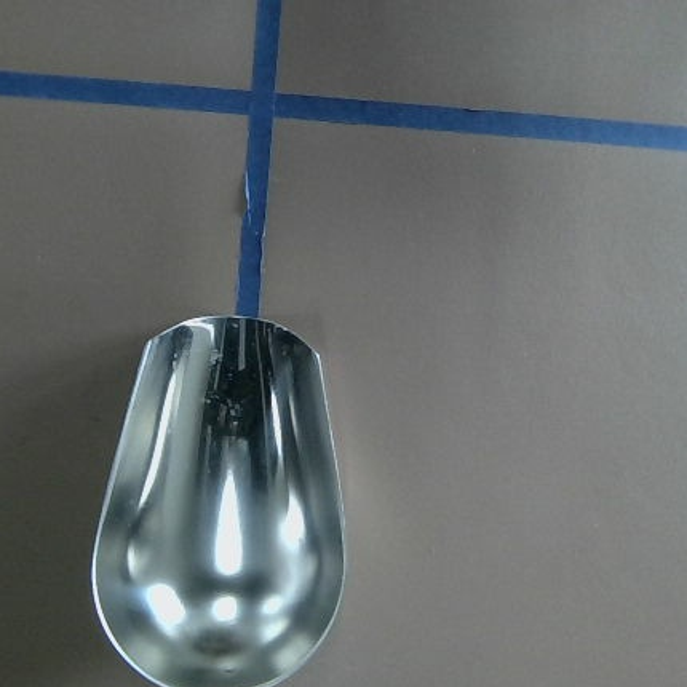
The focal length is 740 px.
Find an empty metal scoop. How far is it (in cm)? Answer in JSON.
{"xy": [214, 529], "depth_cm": 29.6}
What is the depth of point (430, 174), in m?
0.317
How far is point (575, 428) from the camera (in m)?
0.329
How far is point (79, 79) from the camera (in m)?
0.309
